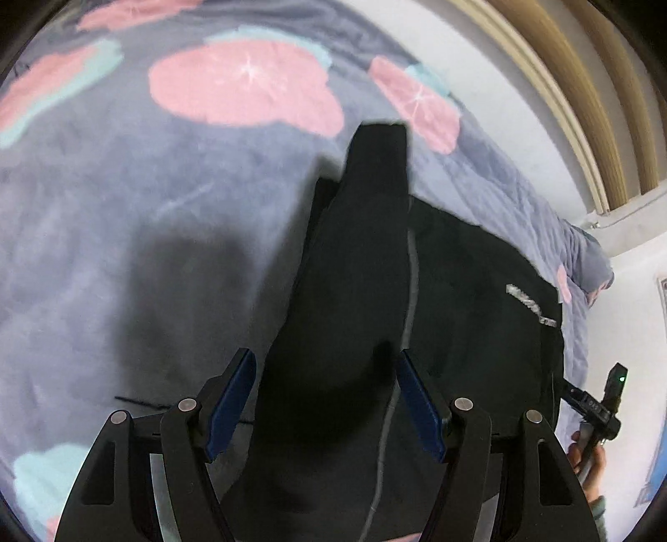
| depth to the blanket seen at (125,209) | 13.3cm |
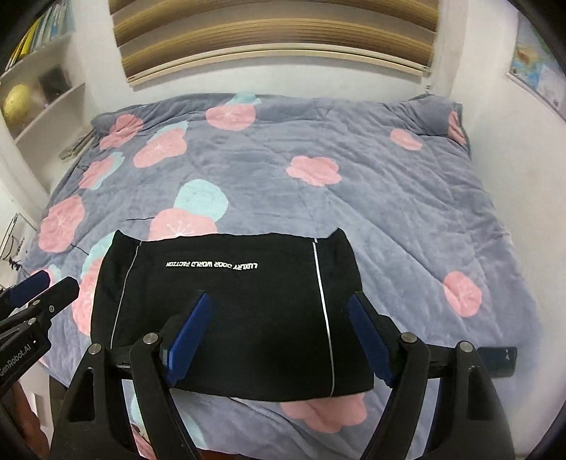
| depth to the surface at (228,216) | 54.0cm |
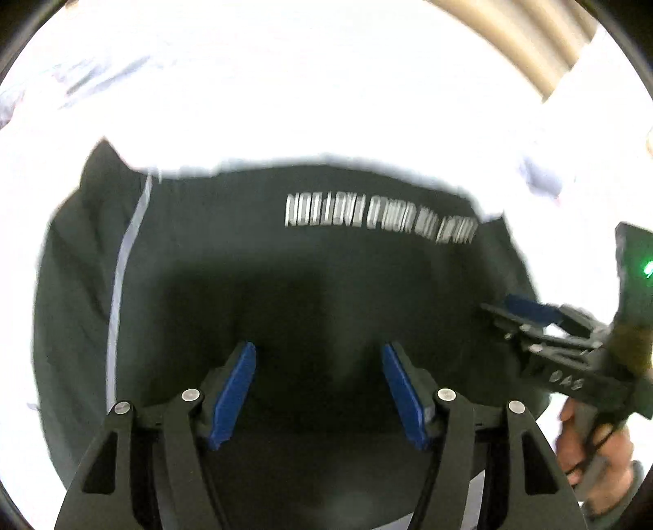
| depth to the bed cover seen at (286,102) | 35.0cm |
